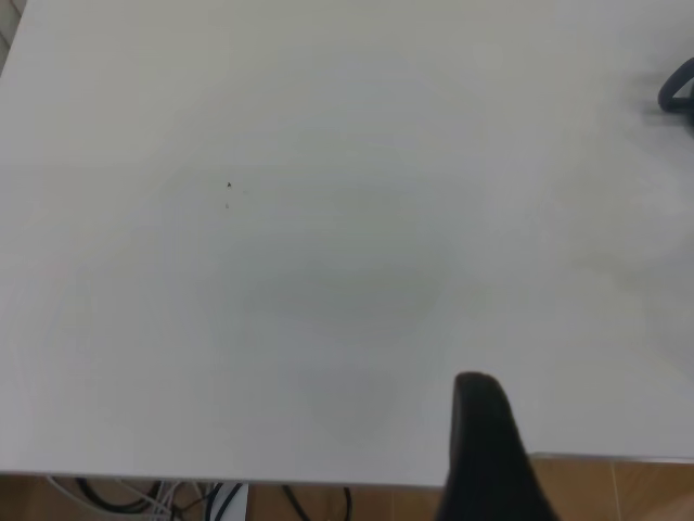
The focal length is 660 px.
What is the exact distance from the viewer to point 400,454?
461mm

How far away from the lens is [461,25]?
0.634 metres

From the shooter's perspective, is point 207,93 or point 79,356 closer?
point 79,356

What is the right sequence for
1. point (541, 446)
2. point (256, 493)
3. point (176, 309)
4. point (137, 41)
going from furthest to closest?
point (256, 493) > point (137, 41) > point (176, 309) > point (541, 446)

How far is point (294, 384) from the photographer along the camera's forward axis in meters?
0.482

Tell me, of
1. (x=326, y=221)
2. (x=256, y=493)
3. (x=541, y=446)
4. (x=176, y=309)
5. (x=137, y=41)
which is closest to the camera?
(x=541, y=446)

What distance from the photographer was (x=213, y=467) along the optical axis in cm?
45.7

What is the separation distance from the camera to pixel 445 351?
1.617 feet

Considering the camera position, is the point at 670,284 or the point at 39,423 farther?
the point at 670,284

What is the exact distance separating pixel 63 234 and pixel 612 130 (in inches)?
18.38

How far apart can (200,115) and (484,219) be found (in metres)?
0.263

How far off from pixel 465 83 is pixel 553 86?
0.257 feet

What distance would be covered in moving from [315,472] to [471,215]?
9.34 inches

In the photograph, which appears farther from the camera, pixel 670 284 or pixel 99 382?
pixel 670 284

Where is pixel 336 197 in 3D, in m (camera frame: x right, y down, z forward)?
(-0.015, -0.059, 0.551)

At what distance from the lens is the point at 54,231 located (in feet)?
1.759

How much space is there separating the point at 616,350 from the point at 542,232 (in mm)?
107

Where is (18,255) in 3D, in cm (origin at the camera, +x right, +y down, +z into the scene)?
(-26.3, -1.0, 52.7)

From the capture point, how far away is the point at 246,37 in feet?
2.054

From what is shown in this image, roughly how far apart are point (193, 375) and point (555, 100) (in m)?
0.389

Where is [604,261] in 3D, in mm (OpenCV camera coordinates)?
(196, -6, 525)

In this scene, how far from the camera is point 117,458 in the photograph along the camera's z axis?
46.0 centimetres

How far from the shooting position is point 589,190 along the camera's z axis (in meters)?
0.554
